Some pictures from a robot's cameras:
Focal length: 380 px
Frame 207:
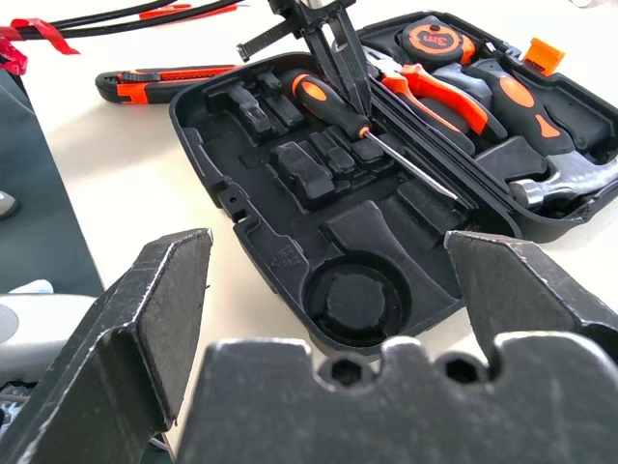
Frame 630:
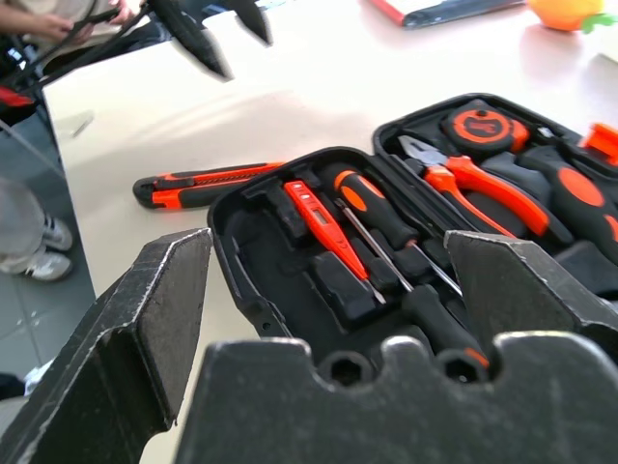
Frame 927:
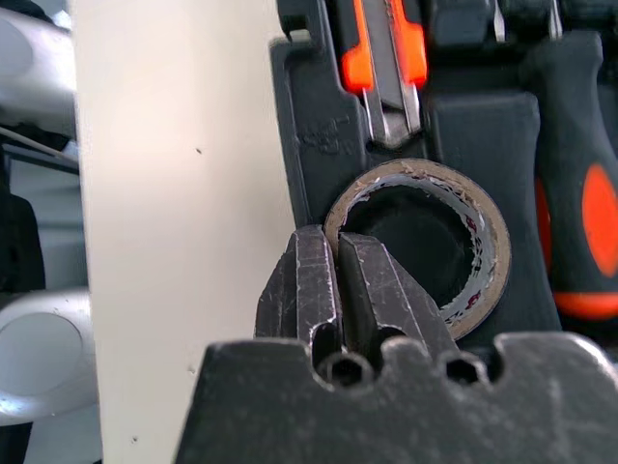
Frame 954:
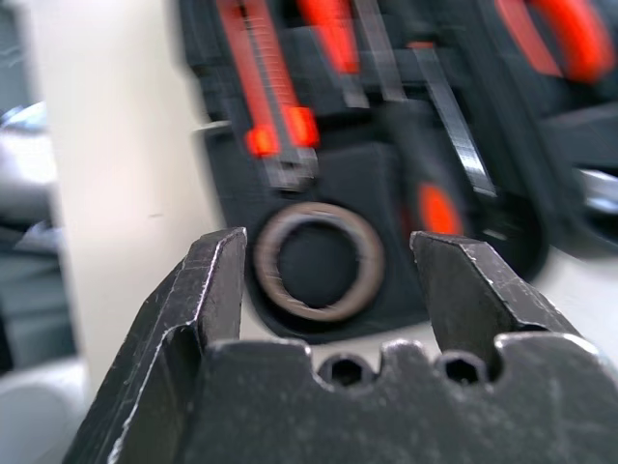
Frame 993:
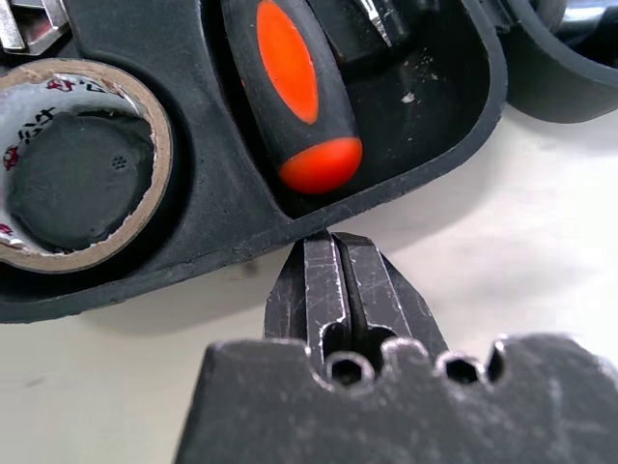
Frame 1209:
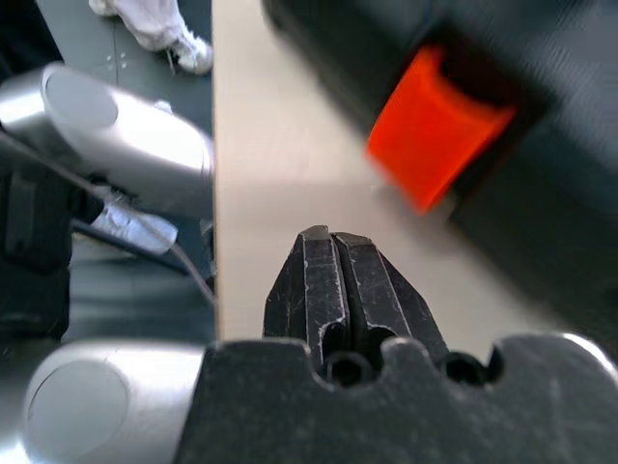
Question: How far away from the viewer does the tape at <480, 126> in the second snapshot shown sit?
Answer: Approximately 30.3 cm.

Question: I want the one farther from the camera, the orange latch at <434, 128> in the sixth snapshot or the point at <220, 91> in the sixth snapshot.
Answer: The point at <220, 91> in the sixth snapshot.

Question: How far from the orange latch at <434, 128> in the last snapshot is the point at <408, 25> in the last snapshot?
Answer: Approximately 3.0 cm.

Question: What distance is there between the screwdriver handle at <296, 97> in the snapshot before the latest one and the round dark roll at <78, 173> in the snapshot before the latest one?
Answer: Approximately 6.7 cm.

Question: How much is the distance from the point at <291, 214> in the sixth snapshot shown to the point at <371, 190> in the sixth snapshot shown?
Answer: Approximately 2.9 cm.

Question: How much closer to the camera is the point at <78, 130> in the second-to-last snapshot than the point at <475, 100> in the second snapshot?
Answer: 20.7 cm.

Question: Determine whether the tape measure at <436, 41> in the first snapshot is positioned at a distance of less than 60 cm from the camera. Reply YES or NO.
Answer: YES.

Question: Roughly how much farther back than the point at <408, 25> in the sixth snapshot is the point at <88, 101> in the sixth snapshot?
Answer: Approximately 19.5 cm.

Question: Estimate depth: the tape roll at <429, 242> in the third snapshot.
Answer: Approximately 11.6 cm.

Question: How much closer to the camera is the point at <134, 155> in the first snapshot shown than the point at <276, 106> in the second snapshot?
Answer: 11.4 cm.

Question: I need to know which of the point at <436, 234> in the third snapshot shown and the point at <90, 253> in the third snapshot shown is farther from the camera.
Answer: The point at <90, 253> in the third snapshot shown.

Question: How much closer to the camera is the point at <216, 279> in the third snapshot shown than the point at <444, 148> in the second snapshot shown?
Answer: 16.7 cm.

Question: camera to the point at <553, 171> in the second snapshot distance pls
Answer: Approximately 26.0 cm.

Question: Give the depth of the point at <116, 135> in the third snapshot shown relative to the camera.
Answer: Approximately 14.0 cm.

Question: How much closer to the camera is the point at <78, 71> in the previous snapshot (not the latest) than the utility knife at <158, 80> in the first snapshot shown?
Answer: 19.9 cm.

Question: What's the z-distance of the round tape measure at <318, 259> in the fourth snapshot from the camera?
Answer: Approximately 16.4 cm.

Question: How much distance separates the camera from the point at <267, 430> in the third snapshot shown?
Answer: Approximately 4.3 cm.

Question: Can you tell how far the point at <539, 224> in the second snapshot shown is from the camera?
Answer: Approximately 24.0 cm.

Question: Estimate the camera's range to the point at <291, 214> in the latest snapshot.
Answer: Approximately 13.2 cm.

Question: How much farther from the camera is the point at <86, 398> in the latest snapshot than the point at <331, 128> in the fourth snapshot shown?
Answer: 4.2 cm.

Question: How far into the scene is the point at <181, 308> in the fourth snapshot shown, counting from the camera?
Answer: Approximately 6.5 cm.

